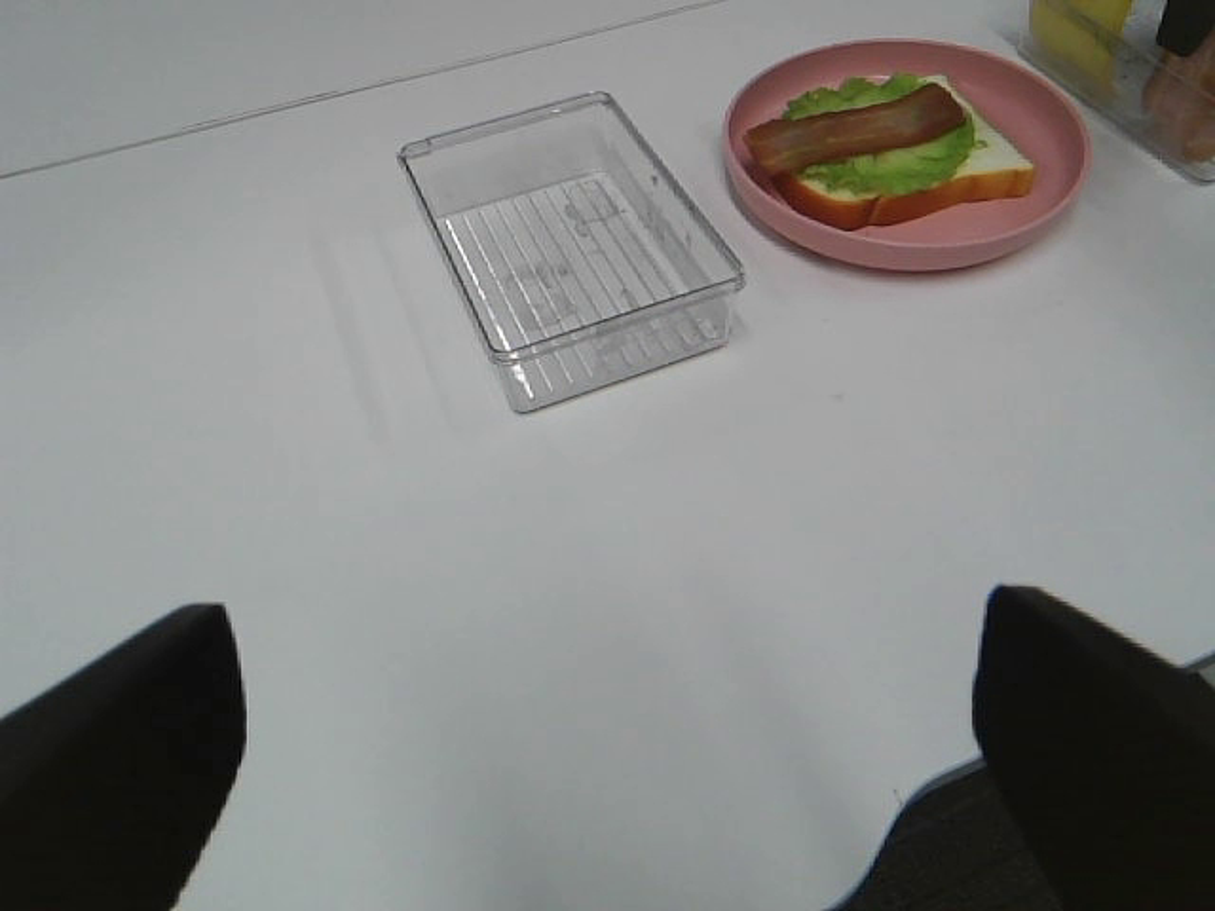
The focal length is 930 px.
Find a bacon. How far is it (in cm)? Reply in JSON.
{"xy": [783, 143], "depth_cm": 55.2}
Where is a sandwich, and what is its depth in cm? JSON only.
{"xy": [893, 150], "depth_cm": 54.9}
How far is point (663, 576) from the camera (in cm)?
40.7
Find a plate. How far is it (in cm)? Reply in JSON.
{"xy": [1022, 105], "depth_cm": 58.8}
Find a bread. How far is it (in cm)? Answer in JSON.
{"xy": [993, 171], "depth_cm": 53.9}
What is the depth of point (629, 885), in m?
0.328
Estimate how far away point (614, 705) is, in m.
0.370
